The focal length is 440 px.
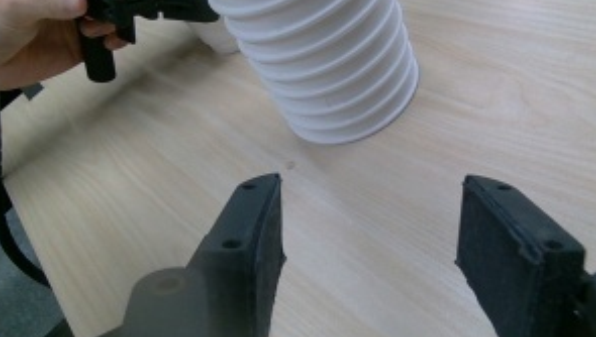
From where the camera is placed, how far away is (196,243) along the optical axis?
256 mm

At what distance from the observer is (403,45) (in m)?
0.235

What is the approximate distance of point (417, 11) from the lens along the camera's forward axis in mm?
299

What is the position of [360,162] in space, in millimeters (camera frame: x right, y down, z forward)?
(35, -3, 239)

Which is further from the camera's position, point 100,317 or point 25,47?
point 25,47

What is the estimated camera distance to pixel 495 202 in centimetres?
8.6

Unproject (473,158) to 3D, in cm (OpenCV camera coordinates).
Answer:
(8.6, -0.5, 20.8)

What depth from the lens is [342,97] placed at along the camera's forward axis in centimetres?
22.9

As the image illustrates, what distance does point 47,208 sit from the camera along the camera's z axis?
13.77 inches

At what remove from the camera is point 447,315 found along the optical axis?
0.557 feet

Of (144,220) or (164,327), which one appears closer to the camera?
(164,327)

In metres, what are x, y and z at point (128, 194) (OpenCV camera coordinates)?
(-0.117, 0.019, 0.316)

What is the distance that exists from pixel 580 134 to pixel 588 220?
1.79 inches

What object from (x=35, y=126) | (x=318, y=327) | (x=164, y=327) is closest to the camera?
(x=164, y=327)

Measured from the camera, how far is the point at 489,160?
20.3 centimetres

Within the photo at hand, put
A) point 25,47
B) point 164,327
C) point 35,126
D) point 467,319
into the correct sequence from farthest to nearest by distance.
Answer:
point 35,126, point 25,47, point 467,319, point 164,327

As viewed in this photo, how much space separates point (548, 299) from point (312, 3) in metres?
0.157

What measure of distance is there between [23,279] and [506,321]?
1.679 metres

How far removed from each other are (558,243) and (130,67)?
44.0 cm

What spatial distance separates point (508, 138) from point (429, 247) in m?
0.068

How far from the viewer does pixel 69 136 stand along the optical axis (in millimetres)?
408

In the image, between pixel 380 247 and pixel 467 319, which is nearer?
pixel 467 319

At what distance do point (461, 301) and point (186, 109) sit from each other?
0.254 m
